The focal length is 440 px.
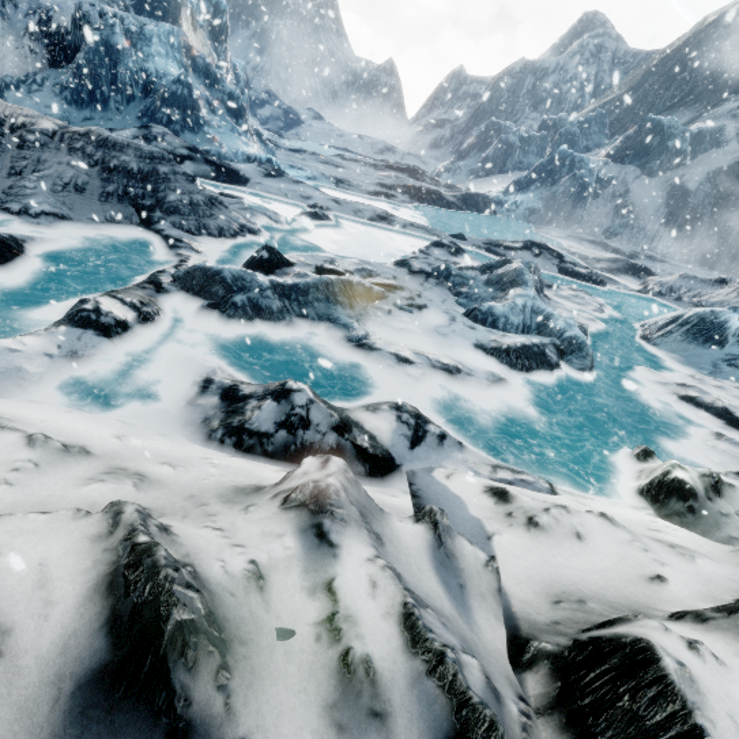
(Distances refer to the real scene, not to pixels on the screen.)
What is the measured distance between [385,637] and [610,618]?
161cm

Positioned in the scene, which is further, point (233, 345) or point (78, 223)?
point (78, 223)

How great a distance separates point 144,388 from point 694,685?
5.23 metres

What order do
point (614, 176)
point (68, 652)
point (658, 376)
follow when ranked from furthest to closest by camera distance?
point (614, 176)
point (658, 376)
point (68, 652)

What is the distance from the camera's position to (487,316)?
32.0ft

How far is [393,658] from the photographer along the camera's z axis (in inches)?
84.2

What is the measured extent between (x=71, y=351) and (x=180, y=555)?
3.90 m

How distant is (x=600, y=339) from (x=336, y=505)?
1161cm

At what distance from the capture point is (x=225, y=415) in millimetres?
4559

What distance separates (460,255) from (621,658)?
15054 mm

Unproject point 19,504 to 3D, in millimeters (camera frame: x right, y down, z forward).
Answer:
(-2098, 806, 2488)

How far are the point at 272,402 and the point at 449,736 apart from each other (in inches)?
125

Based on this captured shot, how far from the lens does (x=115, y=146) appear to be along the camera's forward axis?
10.4 m

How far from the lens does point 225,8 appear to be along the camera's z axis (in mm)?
35730

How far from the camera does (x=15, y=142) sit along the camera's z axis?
10016 mm

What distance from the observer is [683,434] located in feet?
26.3

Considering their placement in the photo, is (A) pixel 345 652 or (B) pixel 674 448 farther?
(B) pixel 674 448

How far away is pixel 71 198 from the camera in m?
9.19

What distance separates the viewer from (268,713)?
72.9 inches

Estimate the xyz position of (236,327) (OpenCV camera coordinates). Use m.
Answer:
(-2.13, -0.67, 6.79)

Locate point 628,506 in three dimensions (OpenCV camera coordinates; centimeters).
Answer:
(311, 167, 544)

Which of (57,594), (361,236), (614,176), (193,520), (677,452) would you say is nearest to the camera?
(57,594)

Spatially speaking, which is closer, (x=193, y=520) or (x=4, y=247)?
(x=193, y=520)
